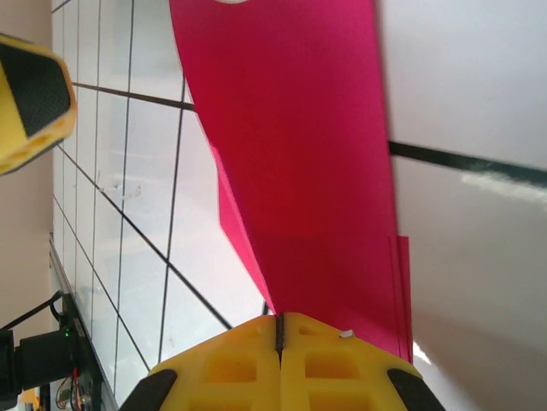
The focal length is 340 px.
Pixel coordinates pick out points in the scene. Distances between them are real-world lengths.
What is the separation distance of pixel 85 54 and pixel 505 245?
17.18 inches

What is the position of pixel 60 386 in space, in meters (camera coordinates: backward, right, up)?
(-0.483, -0.308, -0.256)

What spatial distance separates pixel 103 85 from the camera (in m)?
0.32

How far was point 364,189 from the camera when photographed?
101 millimetres

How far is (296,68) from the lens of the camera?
4.50 inches

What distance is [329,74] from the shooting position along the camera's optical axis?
107mm

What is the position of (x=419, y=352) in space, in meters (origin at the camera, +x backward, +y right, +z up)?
(-0.092, 0.040, -0.039)

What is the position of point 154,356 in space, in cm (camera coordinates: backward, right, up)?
(-25.1, -8.9, -11.0)

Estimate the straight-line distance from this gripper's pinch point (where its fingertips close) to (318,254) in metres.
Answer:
0.03

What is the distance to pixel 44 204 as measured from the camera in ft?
2.12

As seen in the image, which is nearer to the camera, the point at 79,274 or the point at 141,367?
the point at 141,367

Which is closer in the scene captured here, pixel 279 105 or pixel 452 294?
pixel 452 294

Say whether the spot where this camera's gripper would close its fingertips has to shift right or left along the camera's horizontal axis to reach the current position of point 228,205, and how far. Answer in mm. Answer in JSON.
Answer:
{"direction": "left", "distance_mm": 23}

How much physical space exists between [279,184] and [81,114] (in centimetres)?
37.9

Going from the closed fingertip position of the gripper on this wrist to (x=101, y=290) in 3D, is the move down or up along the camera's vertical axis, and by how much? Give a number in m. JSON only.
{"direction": "down", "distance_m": 0.055}

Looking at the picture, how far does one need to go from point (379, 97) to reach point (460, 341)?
0.225 ft

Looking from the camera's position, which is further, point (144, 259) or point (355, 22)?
point (144, 259)

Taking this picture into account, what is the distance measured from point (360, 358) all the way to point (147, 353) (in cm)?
24.2

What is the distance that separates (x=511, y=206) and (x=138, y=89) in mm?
249

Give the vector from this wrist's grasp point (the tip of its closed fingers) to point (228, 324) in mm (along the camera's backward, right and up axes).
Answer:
(-75, -24, -23)

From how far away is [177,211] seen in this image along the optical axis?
0.681 feet

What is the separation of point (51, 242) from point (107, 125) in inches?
18.28

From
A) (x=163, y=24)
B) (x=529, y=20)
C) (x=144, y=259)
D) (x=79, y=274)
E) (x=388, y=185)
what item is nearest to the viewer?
(x=529, y=20)

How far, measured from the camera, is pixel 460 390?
84mm

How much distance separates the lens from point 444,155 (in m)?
0.08

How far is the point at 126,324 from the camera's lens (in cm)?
30.4

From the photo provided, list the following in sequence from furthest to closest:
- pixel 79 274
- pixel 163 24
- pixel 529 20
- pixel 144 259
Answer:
1. pixel 79 274
2. pixel 144 259
3. pixel 163 24
4. pixel 529 20
